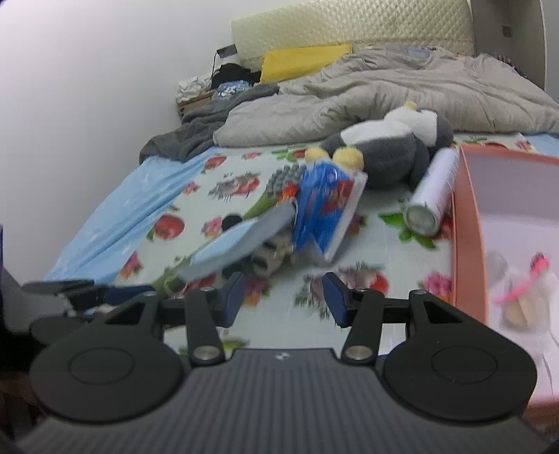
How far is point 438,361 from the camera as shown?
4.6 centimetres

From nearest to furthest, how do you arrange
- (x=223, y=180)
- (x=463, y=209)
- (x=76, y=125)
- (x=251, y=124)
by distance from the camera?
1. (x=463, y=209)
2. (x=223, y=180)
3. (x=251, y=124)
4. (x=76, y=125)

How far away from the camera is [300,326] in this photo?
292 mm

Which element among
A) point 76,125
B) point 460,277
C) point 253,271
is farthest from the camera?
point 76,125

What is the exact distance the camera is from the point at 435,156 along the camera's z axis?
42.8 centimetres

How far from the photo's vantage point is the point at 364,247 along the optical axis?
1.203 feet

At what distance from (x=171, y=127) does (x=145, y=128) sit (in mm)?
276

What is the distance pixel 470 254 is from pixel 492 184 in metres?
0.193

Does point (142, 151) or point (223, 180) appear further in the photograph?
point (142, 151)

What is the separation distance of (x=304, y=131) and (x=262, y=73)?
1187mm

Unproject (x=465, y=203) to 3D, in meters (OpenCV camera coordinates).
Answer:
(0.218, -0.014, 0.255)

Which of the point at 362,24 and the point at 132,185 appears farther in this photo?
the point at 362,24

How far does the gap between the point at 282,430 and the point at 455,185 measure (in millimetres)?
417

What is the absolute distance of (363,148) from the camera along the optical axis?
382 mm

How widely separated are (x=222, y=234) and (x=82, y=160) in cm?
121.3

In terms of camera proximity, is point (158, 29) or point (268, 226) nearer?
point (268, 226)

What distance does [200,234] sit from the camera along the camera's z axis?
0.481 meters

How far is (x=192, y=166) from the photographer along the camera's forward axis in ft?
2.443

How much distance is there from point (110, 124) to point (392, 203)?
1.510m

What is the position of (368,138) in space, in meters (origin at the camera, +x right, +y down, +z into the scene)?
(0.141, -0.128, 0.404)

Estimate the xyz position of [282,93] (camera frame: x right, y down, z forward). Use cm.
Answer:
(-0.7, -48.7, 96.3)

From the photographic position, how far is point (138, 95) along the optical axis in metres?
1.368

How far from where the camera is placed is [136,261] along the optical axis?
1.368ft
